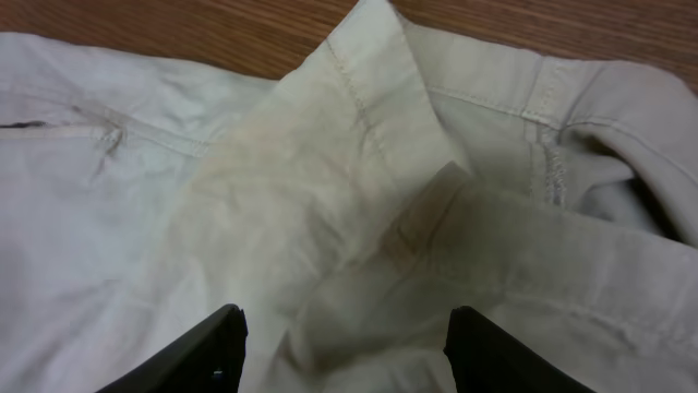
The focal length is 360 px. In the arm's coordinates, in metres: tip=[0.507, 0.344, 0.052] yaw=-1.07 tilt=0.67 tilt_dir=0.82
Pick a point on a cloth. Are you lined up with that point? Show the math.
Cloth: pixel (212, 187)
Spot straight below the gripper: (375, 306)
Error right in the image ≈ -0.082 m
Error up in the image ≈ 0.053 m
Image right, in the arm's axes = (cos(yaw), sin(yaw)) = (cos(-1.07), sin(-1.07)) = (0.480, -0.877)
Image up, in the arm's axes = (-sin(yaw), cos(yaw)) = (0.877, 0.480)
Move = error right * image right + error up * image up = -0.082 * (0.480, -0.877) + 0.053 * (0.877, 0.480) = (0.007, 0.097) m
New position = tip + move = (0.507, 0.344) + (0.007, 0.097) = (0.514, 0.441) m
Distance to move = sqrt(0.007^2 + 0.097^2) = 0.097 m
Lined up (within 0.02 m)? 0.097 >= 0.02, so no
